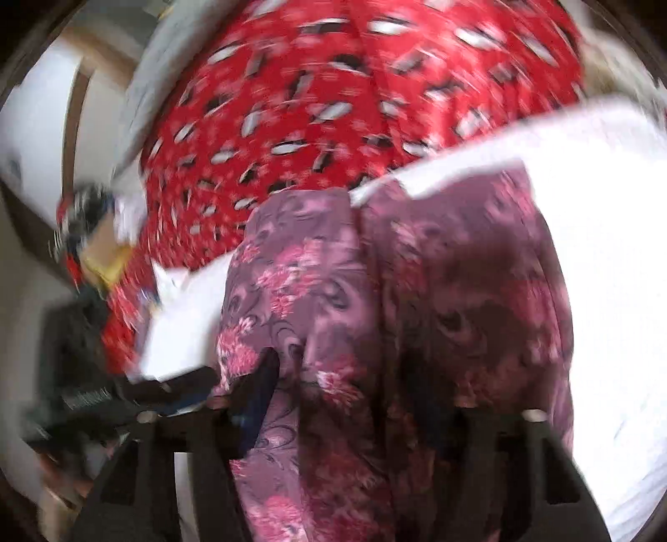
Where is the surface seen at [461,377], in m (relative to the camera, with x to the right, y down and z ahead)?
(0.055, 0.042, 0.097)

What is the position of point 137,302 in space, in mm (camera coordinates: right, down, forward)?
(-762, 79, 762)

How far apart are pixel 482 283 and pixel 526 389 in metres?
0.055

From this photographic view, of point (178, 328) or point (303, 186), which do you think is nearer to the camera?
point (303, 186)

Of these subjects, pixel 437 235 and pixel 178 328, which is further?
pixel 178 328

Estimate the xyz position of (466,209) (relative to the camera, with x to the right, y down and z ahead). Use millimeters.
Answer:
(76, -42, 130)

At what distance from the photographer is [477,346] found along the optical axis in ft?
0.325

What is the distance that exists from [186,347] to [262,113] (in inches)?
15.45

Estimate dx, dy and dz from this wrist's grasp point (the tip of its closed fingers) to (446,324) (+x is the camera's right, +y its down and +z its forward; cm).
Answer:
(5.1, -1.6, -1.6)

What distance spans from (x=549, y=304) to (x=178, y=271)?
2.429 feet

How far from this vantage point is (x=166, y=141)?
0.942 feet

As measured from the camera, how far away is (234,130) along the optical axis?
27.6 centimetres

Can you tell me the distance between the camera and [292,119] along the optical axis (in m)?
0.260

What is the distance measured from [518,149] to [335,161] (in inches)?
8.83

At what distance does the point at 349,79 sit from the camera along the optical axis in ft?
0.689

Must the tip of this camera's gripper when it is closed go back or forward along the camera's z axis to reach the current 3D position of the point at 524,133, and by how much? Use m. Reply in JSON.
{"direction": "forward", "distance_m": 0.032}

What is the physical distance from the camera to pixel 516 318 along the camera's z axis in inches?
3.66

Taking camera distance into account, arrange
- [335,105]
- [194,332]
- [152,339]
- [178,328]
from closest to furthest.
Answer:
[335,105] → [194,332] → [178,328] → [152,339]

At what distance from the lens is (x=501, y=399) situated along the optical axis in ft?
0.269

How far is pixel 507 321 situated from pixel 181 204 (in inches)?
19.97

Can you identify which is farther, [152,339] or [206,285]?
[152,339]

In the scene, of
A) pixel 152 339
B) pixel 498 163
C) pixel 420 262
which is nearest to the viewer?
pixel 420 262

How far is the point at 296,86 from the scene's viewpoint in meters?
0.222

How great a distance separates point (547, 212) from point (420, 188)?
0.398ft

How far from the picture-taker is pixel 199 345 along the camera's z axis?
1.188ft

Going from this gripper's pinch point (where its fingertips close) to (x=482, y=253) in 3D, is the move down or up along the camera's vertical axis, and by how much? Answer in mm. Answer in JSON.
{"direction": "up", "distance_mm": 51}

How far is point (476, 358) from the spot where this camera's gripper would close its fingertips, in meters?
0.069
